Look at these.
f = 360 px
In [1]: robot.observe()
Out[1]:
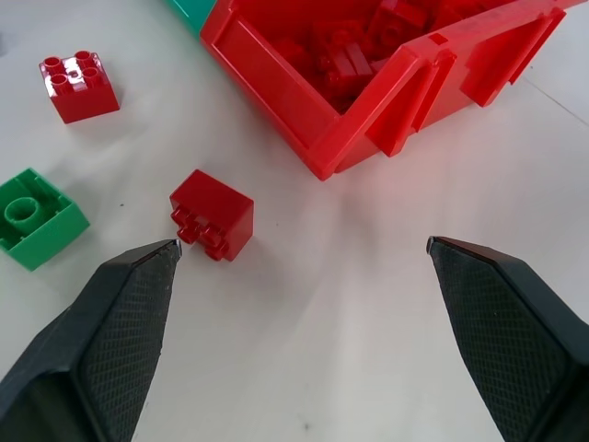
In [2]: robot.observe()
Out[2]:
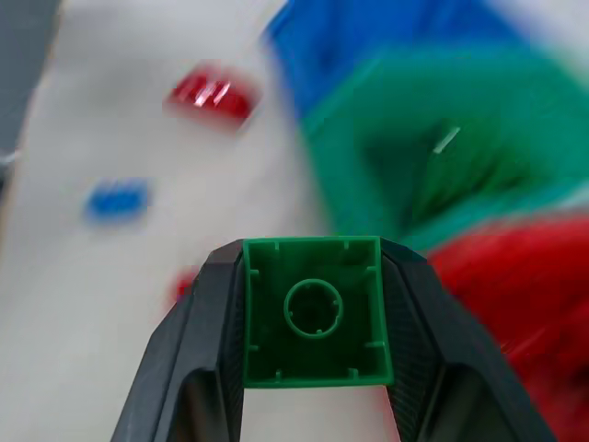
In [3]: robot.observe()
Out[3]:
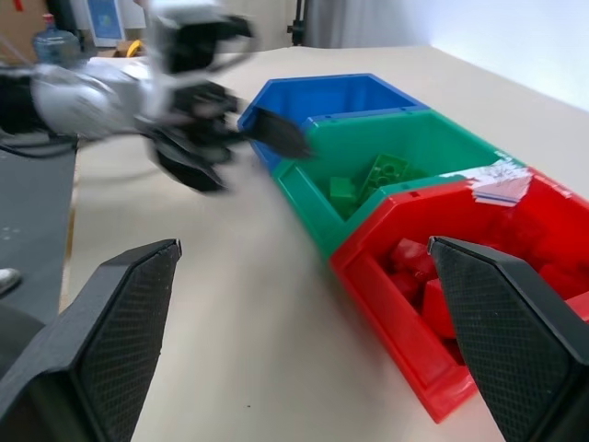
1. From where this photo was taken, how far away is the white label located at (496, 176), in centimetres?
It's roughly 27.2 cm from the lens.
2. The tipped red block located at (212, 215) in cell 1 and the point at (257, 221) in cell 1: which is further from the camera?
The point at (257, 221) in cell 1 sits farther back.
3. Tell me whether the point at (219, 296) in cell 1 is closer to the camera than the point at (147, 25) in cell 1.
yes
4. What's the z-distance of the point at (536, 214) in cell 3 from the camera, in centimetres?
27.6 cm from the camera.
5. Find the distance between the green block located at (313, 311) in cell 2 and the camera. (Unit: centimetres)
The camera is 8.7 cm from the green block located at (313, 311) in cell 2.
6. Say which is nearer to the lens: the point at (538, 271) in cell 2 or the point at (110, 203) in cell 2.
The point at (538, 271) in cell 2 is the nearer one.
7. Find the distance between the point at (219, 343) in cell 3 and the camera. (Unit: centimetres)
23.4 cm from the camera.
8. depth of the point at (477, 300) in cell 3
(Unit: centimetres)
It's 8.0 cm away.
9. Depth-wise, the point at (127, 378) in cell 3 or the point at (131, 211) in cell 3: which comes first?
Looks like the point at (127, 378) in cell 3.
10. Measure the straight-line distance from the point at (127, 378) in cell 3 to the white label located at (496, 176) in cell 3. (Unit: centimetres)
That's roughly 28.4 cm.
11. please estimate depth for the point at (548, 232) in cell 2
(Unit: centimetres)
I'd estimate 12.6 cm.
